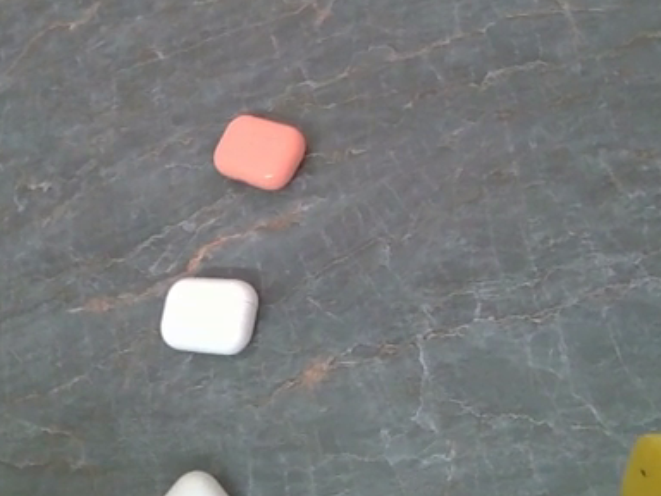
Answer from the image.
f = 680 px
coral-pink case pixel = (259, 152)
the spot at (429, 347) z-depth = 36.4 cm
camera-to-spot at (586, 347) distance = 33.9 cm
